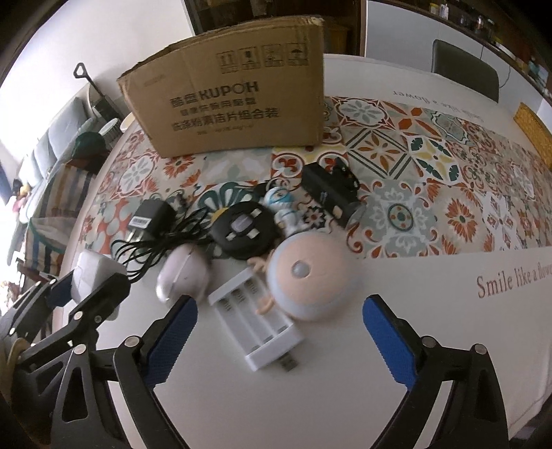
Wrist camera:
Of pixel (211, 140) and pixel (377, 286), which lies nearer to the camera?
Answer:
Pixel (377, 286)
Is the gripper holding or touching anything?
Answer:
No, the gripper isn't holding anything.
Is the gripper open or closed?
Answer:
It is open
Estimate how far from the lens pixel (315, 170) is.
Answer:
193 mm
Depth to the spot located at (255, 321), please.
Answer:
163 mm
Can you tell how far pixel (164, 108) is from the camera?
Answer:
187 mm
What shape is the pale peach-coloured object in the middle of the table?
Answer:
Round, like a disc
